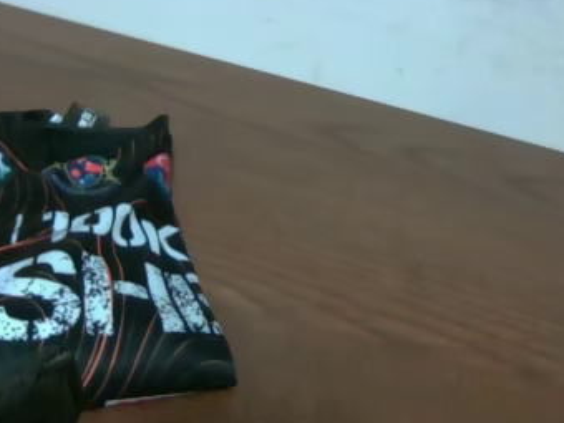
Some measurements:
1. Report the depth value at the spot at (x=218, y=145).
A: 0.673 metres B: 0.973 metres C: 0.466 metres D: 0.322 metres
C
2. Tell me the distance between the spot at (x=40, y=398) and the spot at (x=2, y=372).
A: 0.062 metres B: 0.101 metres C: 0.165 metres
C
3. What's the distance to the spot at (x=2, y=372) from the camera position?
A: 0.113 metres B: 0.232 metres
B
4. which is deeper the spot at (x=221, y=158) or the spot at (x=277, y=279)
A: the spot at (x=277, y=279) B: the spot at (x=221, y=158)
B
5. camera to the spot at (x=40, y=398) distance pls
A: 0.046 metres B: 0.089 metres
B
